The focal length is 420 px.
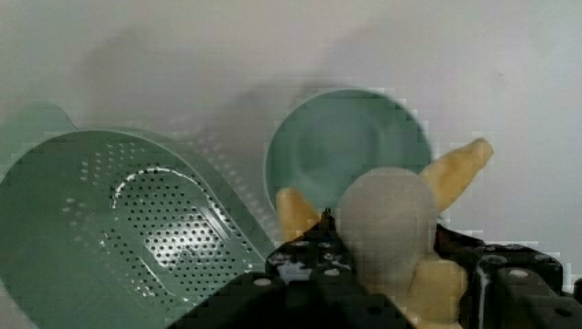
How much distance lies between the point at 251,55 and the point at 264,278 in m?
0.313

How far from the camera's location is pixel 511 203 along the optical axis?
1.187 ft

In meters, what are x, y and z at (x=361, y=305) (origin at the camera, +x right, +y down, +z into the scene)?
(0.013, 0.030, 0.089)

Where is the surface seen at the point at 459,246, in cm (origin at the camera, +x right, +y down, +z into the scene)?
(5.3, 2.9, 14.1)

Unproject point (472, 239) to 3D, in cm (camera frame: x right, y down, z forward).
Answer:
(5.9, 2.7, 14.4)

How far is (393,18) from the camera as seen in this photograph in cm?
39.2

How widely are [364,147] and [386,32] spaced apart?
111 mm

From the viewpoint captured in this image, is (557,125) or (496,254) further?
(557,125)

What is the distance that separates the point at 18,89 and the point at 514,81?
45.2 cm

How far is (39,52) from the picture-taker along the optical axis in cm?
39.8

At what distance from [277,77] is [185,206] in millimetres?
143

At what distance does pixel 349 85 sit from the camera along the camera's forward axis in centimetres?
38.3

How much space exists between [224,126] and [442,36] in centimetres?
21.5

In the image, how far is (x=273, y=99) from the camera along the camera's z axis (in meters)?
0.383

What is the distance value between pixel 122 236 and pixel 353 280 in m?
0.324

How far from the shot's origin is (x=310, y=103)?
0.378 meters

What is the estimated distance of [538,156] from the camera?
1.211 ft

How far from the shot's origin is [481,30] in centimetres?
38.9

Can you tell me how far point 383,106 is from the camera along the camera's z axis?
37.0 cm

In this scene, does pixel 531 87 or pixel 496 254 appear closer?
pixel 496 254
